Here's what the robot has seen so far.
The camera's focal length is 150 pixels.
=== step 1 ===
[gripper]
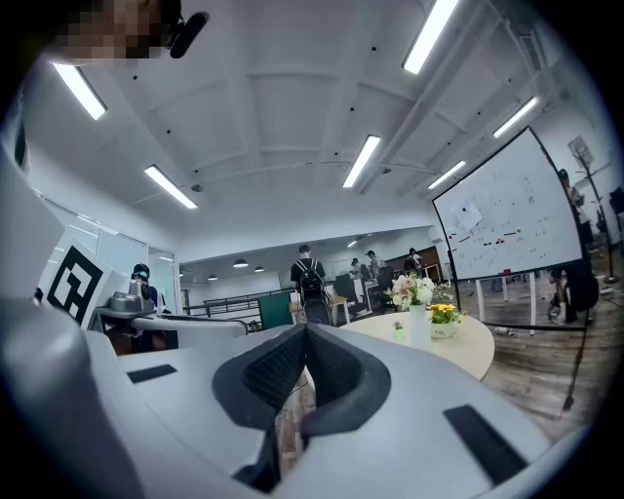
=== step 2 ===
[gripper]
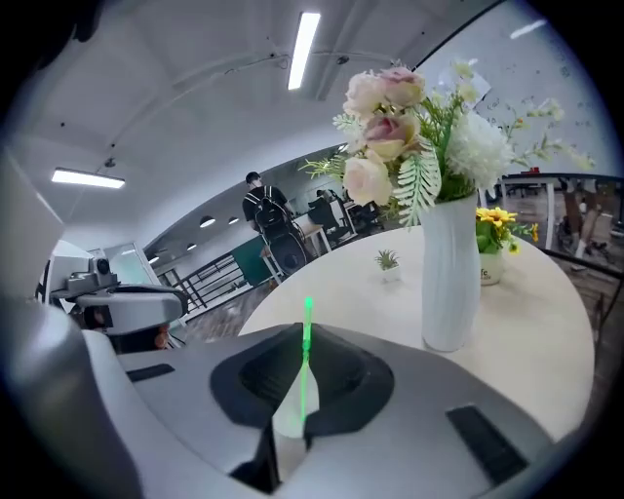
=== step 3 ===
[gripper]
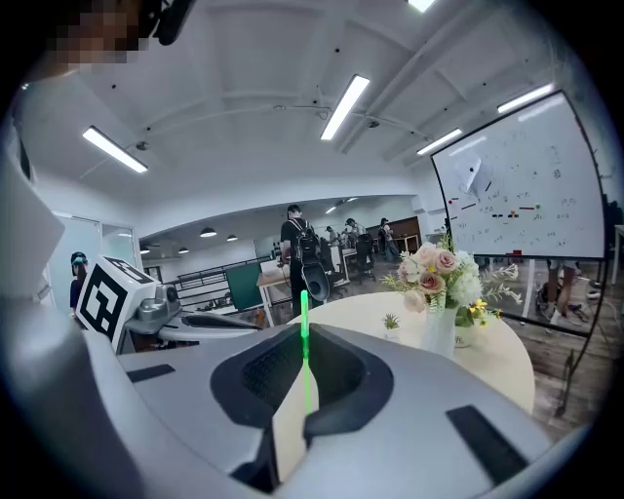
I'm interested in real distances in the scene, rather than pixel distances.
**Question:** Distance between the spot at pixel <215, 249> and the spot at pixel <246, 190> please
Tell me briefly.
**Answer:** Roughly 2.13 m.

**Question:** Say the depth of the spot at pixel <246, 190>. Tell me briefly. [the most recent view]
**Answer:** Maybe 2.70 m.

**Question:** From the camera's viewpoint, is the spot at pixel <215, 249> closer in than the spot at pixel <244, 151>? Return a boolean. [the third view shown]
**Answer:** False

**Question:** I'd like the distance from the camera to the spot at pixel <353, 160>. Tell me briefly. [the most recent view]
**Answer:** Maybe 3.36 m.

